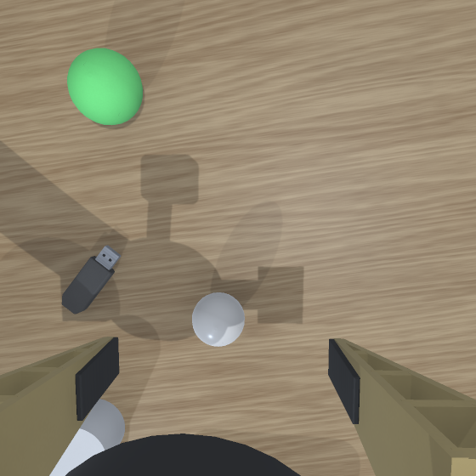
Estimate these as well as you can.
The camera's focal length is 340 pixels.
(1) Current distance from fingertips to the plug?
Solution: 12.4 centimeters
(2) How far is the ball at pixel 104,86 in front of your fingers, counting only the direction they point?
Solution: 4.2 centimeters
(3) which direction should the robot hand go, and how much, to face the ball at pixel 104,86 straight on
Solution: left by 6.7 centimeters / up by 13.2 centimeters
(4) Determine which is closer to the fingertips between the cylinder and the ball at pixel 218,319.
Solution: the ball
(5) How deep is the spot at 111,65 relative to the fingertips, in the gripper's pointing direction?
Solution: 4.4 centimeters
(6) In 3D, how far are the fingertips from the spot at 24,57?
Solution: 23.0 centimeters
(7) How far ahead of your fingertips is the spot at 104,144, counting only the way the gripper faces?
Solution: 8.4 centimeters
